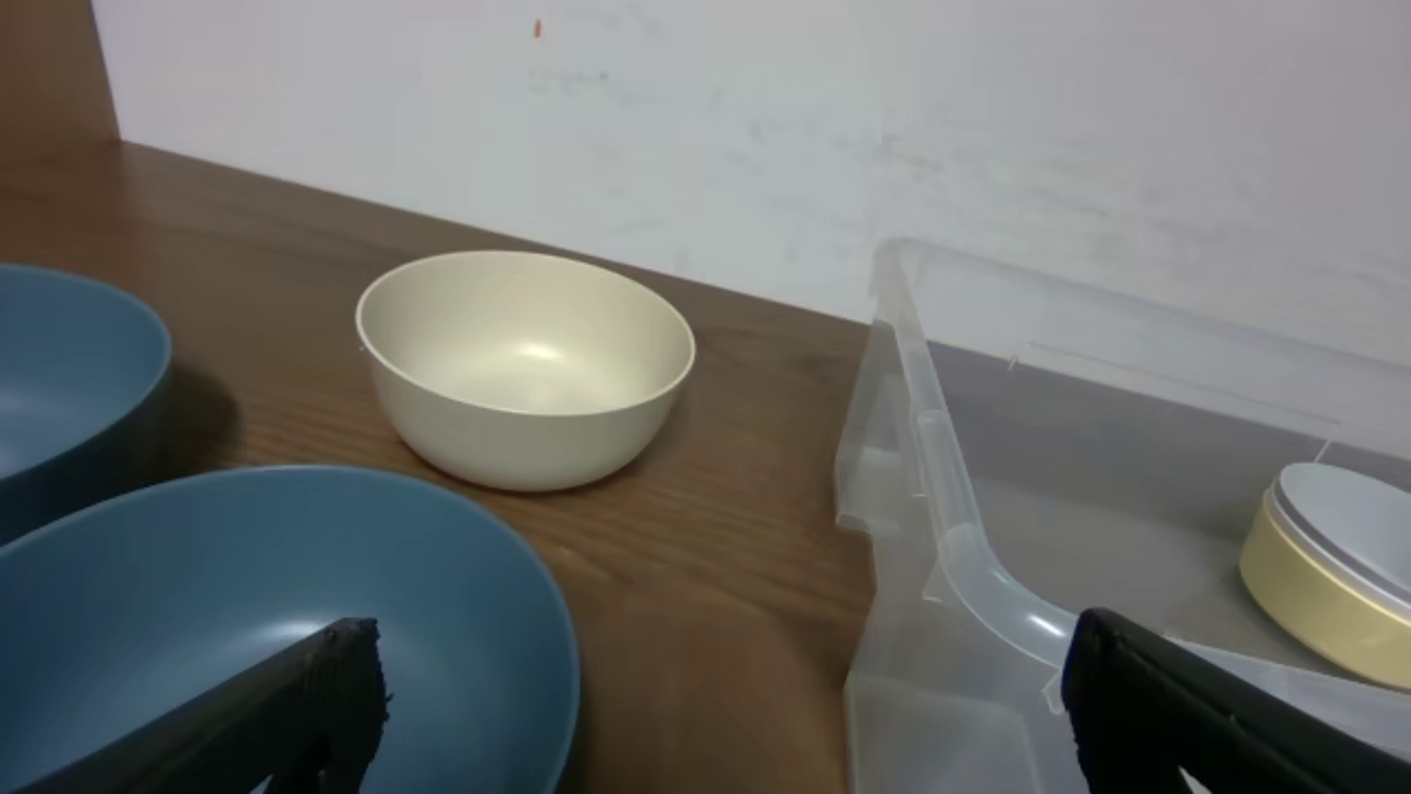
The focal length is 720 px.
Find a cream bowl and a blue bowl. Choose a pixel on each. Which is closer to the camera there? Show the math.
Cream bowl: pixel (532, 351), depth ≈ 43.9 cm
Blue bowl: pixel (173, 583), depth ≈ 24.1 cm
Comparison: 24.1 < 43.9
Closer to the camera: blue bowl
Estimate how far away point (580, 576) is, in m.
0.317
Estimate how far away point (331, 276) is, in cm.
48.9
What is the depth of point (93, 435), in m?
0.250
